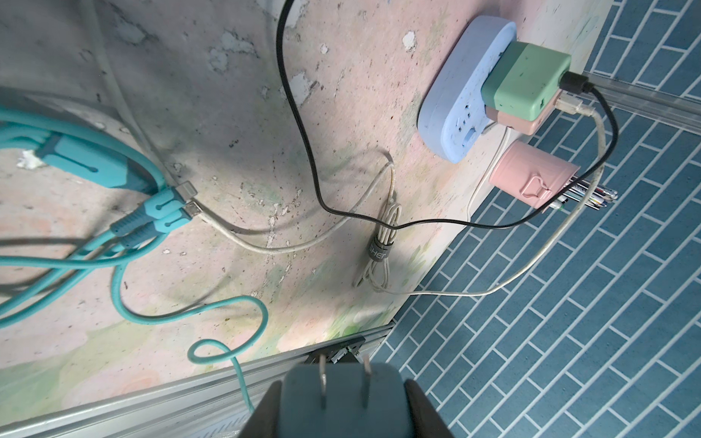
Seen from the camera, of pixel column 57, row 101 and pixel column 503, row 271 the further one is pixel column 503, row 271.
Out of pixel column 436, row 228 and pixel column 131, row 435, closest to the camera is pixel column 131, row 435.
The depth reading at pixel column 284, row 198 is 18 cm.
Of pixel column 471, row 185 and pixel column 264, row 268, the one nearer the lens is pixel column 264, row 268.
